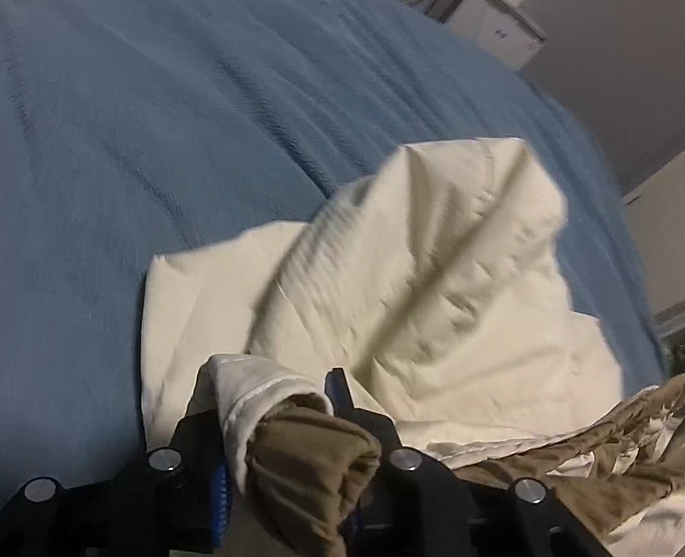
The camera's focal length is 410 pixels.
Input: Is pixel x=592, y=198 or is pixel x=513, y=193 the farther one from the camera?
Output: Pixel x=592, y=198 is more distant.
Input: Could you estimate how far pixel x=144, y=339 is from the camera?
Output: 211 mm, roughly.
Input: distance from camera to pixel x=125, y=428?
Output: Estimated at 202 mm.
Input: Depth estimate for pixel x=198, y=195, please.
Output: Depth: 278 mm.
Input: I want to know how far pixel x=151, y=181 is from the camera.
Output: Its depth is about 263 mm.
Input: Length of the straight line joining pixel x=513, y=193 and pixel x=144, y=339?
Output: It comes to 241 mm.
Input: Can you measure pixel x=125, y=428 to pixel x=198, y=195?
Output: Roughly 167 mm in a straight line.
